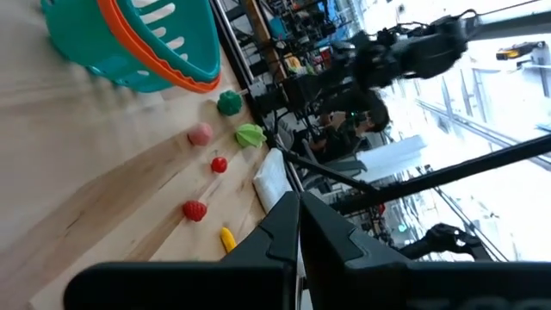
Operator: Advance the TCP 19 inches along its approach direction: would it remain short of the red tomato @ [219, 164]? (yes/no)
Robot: No.
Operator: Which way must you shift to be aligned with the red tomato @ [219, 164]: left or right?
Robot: My answer: left.
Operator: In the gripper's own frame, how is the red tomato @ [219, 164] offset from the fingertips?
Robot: Shift 4.0 inches to the left, 4.0 inches down and 12.0 inches forward.
